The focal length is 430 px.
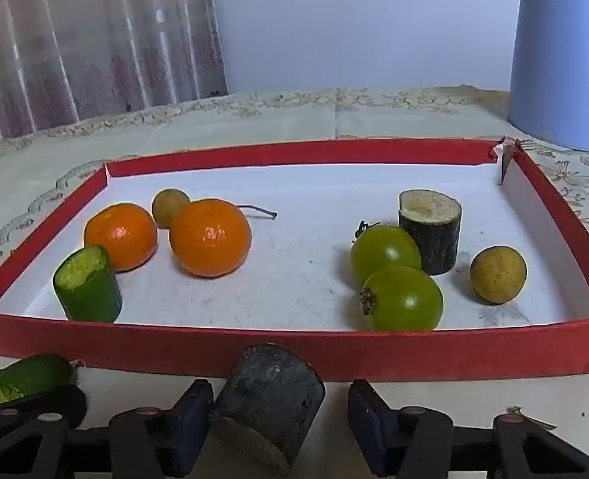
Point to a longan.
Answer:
[170, 208]

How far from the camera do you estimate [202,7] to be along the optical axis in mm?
1227

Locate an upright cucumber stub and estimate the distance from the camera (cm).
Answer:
(88, 284), 19.8 cm

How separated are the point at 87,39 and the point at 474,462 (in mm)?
1155

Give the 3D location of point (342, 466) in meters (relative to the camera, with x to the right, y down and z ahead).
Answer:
(0.018, 0.080, 0.142)

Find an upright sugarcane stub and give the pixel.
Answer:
(431, 231)

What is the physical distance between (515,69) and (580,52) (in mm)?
92

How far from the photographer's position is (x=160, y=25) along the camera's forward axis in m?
1.154

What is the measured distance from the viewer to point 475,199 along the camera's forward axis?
0.962 ft

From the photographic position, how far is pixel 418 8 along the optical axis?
98.0cm

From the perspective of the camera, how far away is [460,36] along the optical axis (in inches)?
38.28

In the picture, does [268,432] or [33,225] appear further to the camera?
[33,225]

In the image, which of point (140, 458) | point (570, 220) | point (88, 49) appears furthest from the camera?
point (88, 49)

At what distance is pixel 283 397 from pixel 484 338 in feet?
0.245

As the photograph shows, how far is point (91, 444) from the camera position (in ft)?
0.249

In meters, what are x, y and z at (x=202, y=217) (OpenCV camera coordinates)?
(-0.048, -0.012, 0.230)

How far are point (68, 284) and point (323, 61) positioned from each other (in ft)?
3.715

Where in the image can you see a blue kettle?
(574, 51)

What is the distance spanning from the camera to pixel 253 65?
1.285 meters

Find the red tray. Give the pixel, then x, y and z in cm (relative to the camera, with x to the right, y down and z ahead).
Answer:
[167, 349], at (-5.1, 4.3, 16.7)

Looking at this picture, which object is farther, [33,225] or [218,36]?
[218,36]

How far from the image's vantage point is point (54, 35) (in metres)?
0.846
